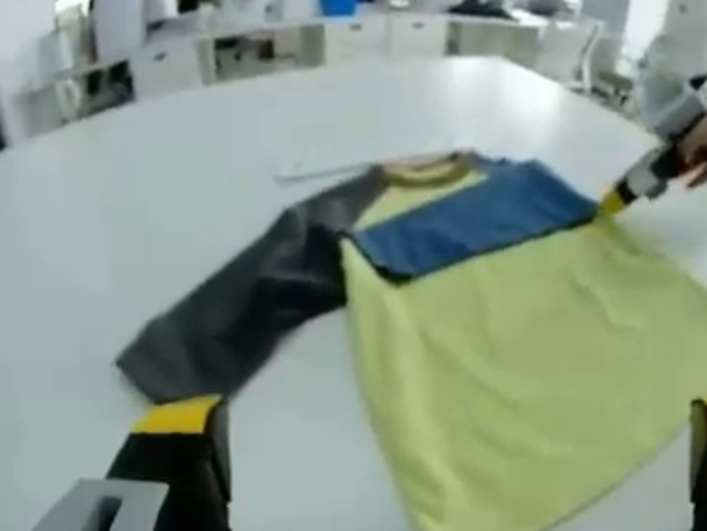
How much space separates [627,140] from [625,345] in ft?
1.75

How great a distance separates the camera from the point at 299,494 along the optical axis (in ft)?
0.70

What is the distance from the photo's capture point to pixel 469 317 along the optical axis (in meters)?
0.31

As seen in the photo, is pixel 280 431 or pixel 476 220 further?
pixel 476 220

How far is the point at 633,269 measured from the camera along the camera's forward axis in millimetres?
332

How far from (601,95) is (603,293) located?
343.8cm

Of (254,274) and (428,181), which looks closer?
(254,274)

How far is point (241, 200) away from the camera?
0.47 meters

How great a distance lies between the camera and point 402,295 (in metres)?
0.33

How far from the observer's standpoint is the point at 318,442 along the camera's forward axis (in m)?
0.24

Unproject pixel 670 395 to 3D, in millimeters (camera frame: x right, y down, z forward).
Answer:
(235, 109, 221)

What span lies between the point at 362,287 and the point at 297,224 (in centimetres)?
11.7

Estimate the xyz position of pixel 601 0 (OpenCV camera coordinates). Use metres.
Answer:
(2.499, -2.910, 2.943)

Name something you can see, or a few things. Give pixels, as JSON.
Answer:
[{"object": "round white table", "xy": [51, 265]}]

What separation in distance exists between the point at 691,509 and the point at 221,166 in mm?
642

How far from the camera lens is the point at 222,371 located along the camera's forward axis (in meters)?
0.28

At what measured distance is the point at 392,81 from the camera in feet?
2.75

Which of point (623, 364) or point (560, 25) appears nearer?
point (623, 364)
